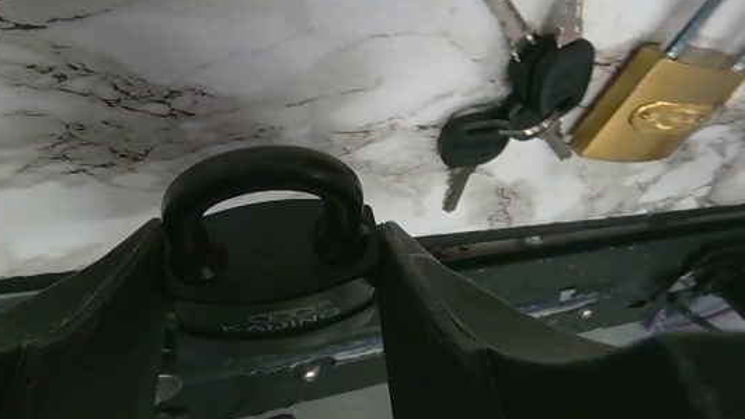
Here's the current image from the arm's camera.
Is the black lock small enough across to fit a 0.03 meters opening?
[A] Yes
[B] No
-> B
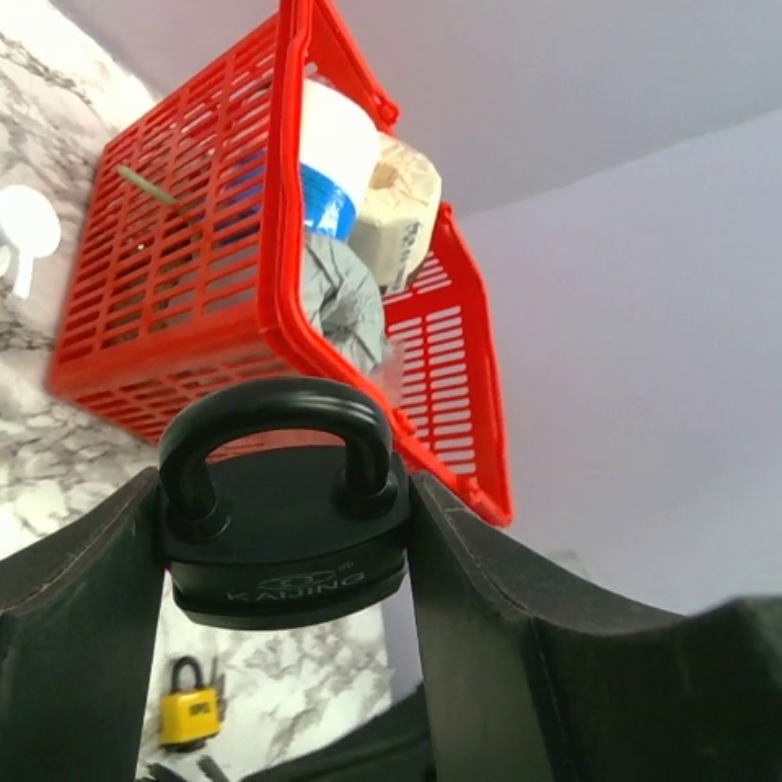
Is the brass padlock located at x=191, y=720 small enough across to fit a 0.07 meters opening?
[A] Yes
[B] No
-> A
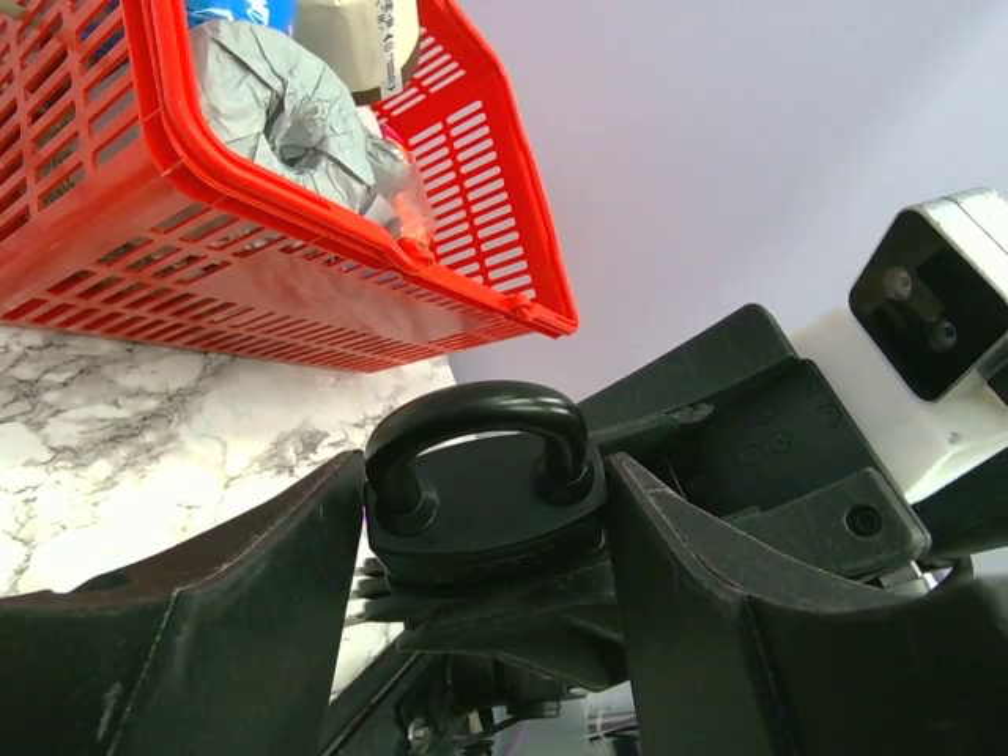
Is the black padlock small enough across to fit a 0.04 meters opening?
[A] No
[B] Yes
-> A
